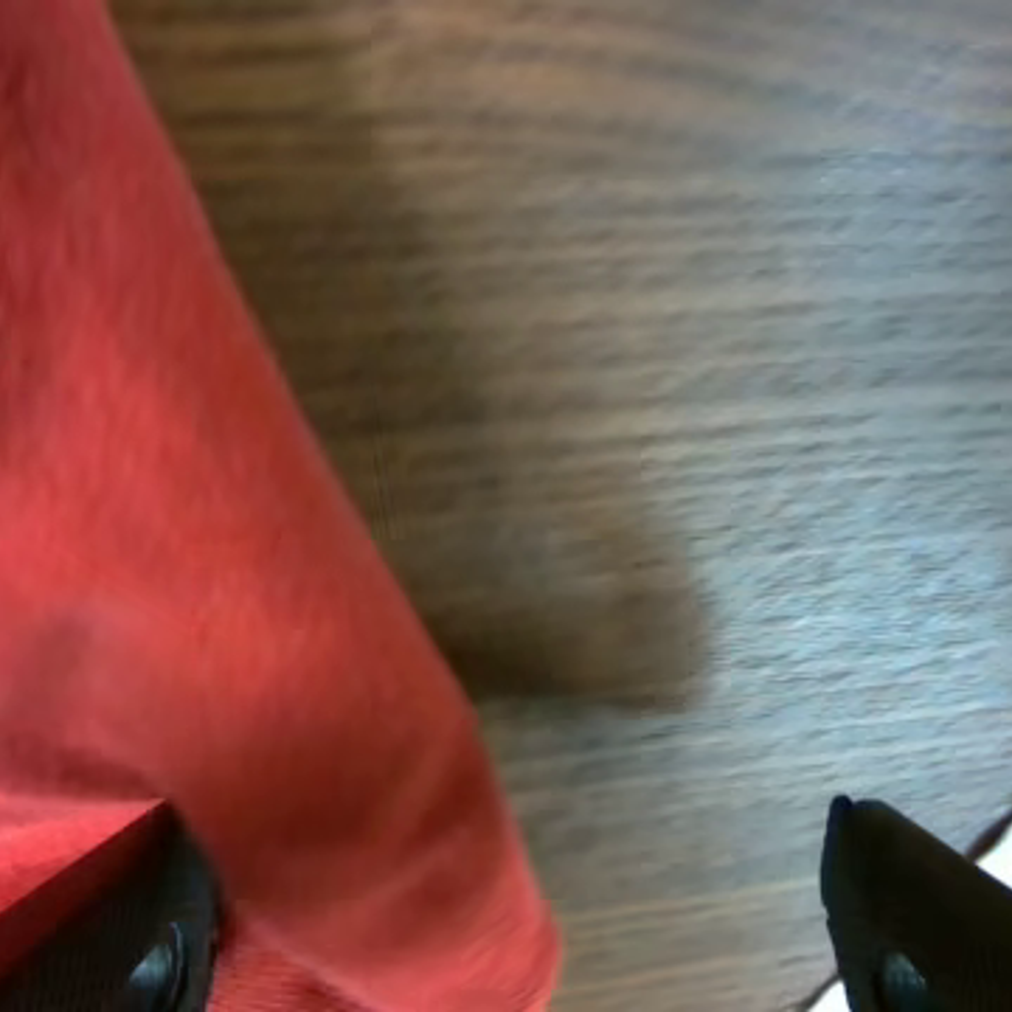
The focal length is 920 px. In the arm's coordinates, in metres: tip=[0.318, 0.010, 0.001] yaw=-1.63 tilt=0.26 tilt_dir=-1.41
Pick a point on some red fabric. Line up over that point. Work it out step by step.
Red fabric: at (29, 608)
Where the gripper would land: (514, 764)
Offset right in the image ≈ -0.046 m
Offset up in the image ≈ 0.028 m
Image right, in the arm's axes = (cos(yaw), sin(yaw)) = (cos(-1.63), sin(-1.63)) = (-0.059, -0.998)
Image up, in the arm's axes = (-sin(yaw), cos(yaw)) = (0.998, -0.059)
Move = offset right × image right + offset up × image up = -0.046 × (-0.059, -0.998) + 0.028 × (0.998, -0.059) = (0.031, 0.044) m
Goal = tip + move = (0.318, 0.010) + (0.031, 0.044) = (0.349, 0.054) m
Distance to move = √(0.031² + 0.044²) = 0.054 m
Lined up already (within 0.02 m)? 0.054 ≥ 0.02, so no
